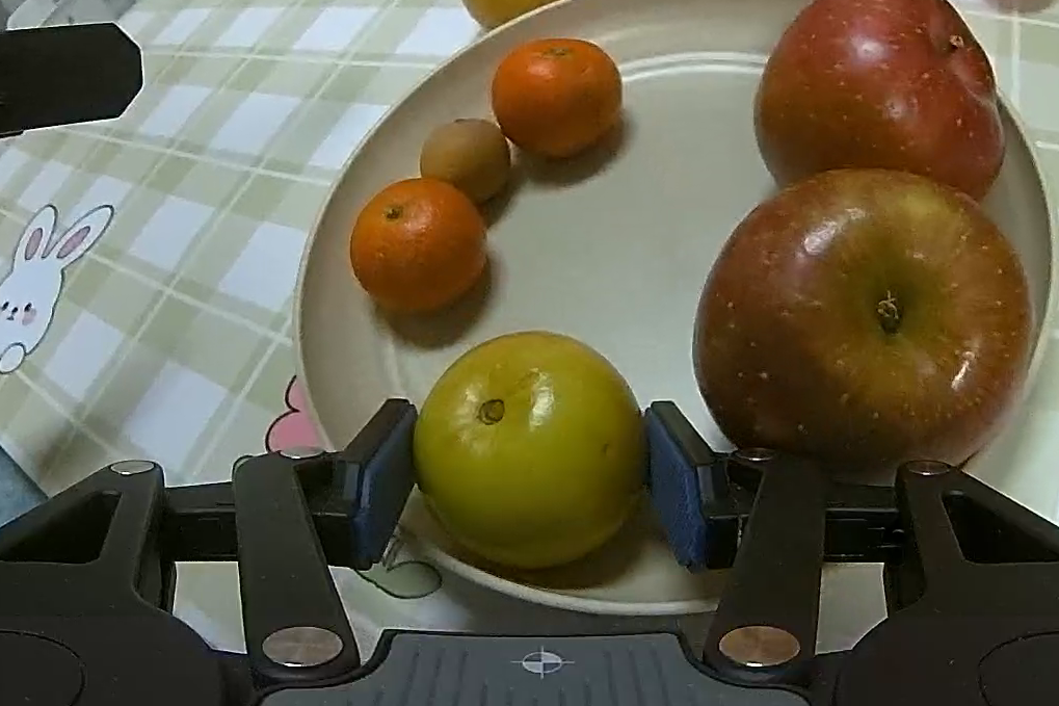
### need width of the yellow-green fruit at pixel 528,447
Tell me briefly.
My estimate is 0.041 m.

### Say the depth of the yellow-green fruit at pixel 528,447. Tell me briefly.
Around 0.126 m.

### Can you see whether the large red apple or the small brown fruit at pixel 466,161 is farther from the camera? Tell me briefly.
the small brown fruit

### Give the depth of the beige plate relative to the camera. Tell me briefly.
Around 0.215 m.

